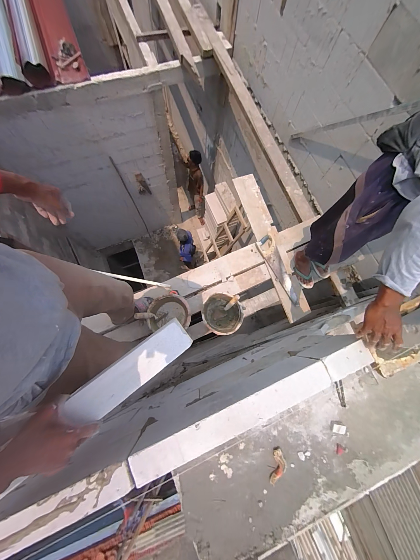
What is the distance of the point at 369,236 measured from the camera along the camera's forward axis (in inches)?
32.16

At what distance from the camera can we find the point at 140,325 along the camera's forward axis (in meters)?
1.37

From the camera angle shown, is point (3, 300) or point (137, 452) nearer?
point (3, 300)

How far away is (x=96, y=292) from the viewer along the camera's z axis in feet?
2.25

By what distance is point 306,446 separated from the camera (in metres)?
1.27

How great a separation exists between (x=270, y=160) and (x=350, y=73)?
69.4 cm

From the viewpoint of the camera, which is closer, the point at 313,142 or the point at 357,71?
the point at 357,71

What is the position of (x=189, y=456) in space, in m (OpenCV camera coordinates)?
(-0.053, 0.463, 0.539)

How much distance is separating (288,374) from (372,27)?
1.85 m

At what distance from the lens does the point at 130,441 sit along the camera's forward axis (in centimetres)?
64.7

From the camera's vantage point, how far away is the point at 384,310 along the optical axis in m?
0.53

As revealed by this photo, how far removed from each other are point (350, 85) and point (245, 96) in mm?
1103

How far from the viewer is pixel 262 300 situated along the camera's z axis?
1.46 metres

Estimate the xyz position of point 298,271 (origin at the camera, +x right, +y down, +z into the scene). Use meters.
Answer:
(0.636, -0.062, 1.474)

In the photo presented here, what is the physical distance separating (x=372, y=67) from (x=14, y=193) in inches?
72.57

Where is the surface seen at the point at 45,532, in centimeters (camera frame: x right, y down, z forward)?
(-39.4, 60.5, 49.5)

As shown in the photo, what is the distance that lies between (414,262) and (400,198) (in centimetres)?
35.8

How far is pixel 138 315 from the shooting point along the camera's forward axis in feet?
3.78

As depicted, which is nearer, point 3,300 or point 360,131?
point 3,300

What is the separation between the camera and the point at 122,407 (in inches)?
49.86

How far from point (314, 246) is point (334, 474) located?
1.39 meters

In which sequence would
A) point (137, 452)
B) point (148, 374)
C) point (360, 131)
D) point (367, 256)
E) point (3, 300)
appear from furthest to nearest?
point (367, 256), point (360, 131), point (137, 452), point (148, 374), point (3, 300)

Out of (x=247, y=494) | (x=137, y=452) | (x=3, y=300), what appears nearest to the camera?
(x=3, y=300)
